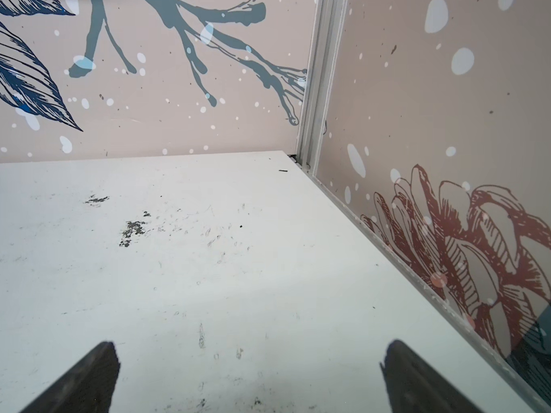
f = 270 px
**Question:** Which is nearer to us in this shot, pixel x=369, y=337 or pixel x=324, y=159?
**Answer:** Pixel x=369, y=337.

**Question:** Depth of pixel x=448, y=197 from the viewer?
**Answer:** 32.1 centimetres.

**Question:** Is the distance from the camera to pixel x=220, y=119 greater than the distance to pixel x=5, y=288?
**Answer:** Yes.

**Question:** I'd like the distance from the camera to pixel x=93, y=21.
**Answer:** 37.9 centimetres.

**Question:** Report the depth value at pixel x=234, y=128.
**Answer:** 53.3 centimetres.

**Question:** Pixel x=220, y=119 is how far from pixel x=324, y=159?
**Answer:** 22.0 centimetres.

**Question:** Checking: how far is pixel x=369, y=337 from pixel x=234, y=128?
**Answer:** 41.7 centimetres.

